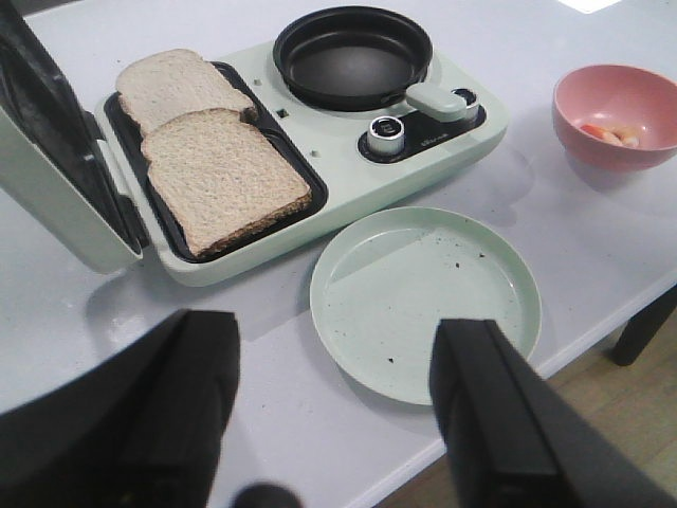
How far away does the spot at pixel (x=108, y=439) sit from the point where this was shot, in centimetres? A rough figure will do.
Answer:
8 cm
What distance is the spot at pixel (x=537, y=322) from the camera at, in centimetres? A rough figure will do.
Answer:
41 cm
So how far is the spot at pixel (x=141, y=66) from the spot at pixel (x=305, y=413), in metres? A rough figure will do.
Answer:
0.35 m
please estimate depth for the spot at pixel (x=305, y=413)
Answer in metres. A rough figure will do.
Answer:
0.39 m
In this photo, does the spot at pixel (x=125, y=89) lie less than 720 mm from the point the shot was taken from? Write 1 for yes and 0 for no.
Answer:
1
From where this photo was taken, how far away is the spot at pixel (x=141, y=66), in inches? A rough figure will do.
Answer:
20 in
